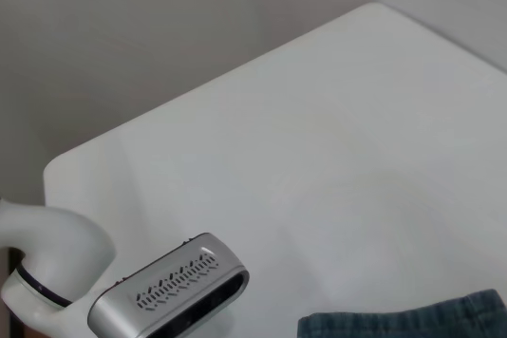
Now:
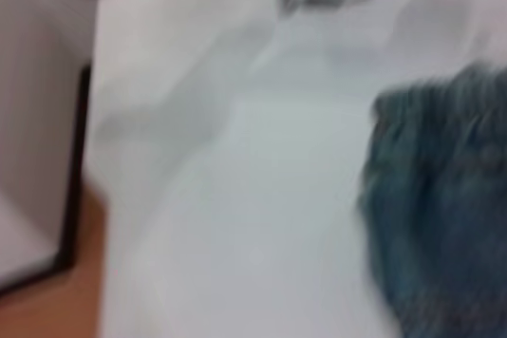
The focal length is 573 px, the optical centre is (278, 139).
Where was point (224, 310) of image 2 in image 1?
out of view
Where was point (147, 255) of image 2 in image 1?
out of view
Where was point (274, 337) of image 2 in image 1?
out of view
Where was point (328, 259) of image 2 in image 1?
out of view
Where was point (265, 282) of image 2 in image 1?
out of view
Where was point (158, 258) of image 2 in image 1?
out of view
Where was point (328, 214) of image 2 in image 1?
out of view
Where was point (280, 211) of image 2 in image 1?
out of view
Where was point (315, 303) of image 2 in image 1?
out of view
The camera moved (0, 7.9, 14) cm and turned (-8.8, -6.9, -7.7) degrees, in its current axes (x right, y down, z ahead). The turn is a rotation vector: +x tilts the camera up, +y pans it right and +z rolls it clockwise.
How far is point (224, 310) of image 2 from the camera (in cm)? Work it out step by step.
In image 1: out of view, so can't triangulate
Depth ≈ 34.2 cm
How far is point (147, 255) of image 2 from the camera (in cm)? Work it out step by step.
In image 1: out of view, so can't triangulate
Depth ≈ 38.7 cm
